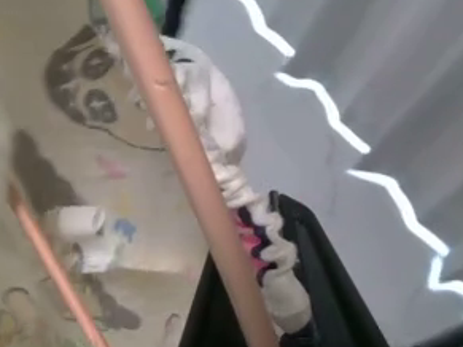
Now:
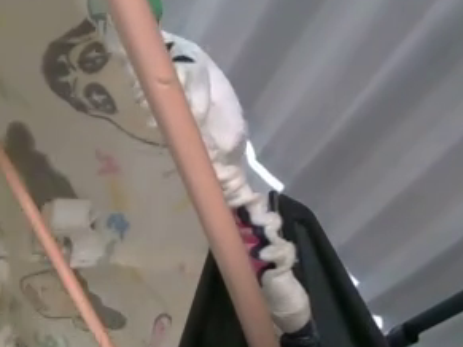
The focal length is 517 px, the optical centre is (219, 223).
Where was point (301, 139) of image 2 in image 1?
[388, 98]
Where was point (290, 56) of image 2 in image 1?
[376, 8]
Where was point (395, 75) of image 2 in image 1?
out of view
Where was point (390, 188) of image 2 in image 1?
out of view
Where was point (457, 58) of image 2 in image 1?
out of view
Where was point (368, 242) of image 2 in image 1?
[461, 208]
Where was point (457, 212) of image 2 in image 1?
out of view
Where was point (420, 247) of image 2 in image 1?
out of view
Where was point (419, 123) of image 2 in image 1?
out of view
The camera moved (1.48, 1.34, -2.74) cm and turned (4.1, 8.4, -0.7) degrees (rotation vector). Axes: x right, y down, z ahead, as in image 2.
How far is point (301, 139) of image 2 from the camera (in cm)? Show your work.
In image 1: (388, 98)
Lens distortion: small
Without the rotation = (388, 98) rotated by (-4.1, -8.4, 0.7) degrees = (307, 142)
Shift in x = 307 − 301 = 6 px, too small to triangulate
Depth ≈ 163.0 cm
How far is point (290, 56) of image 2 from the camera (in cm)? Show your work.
In image 1: (376, 8)
Lens distortion: small
Without the rotation = (376, 8) rotated by (-4.1, -8.4, 0.7) degrees = (295, 58)
Shift in x = 295 − 290 = 5 px, too small to triangulate
Depth ≈ 156.1 cm
